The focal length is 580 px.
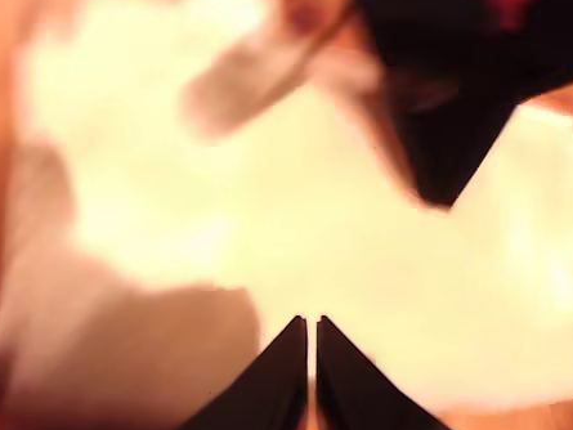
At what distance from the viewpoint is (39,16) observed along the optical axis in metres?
0.19

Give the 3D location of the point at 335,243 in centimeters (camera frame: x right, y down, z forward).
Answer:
(1.7, 1.0, 20.7)

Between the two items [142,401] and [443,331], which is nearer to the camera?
[142,401]

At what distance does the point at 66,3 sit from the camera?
192mm

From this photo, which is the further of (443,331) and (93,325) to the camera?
(443,331)

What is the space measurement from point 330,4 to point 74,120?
0.371 feet

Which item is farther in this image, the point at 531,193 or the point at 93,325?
the point at 531,193

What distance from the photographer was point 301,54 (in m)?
0.22

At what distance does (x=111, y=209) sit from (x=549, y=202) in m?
0.19

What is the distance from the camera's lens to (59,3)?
0.626 ft

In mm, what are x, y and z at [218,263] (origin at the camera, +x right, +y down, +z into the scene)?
(-22, 15, 188)

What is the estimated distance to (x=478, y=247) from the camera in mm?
234

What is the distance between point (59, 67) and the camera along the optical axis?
18.3 centimetres

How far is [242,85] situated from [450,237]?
0.10 metres

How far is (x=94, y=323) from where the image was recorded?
17.0cm

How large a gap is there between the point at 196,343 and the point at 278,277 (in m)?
0.03

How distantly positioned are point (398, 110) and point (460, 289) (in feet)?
0.28

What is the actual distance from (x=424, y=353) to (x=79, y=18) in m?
0.16

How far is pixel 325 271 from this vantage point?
202mm

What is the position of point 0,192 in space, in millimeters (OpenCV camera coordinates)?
(-81, -6, 169)

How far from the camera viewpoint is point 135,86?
0.19 m
